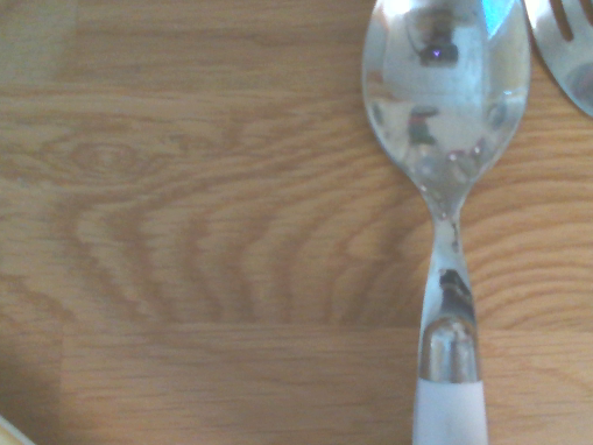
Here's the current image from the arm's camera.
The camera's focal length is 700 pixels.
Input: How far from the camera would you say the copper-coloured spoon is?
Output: No copper-coloured spoon visible
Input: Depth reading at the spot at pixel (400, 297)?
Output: 0.178 meters
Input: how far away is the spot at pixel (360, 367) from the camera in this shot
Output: 0.177 meters
